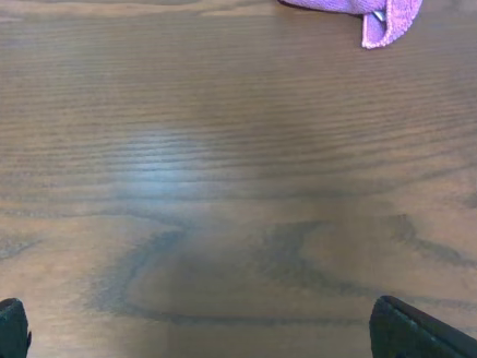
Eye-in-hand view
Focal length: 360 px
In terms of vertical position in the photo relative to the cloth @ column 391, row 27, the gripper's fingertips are further down.
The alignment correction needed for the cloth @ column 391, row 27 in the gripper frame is 14.6 cm to the right and 7.6 cm up.
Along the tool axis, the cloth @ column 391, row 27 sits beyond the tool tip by 22.0 cm.
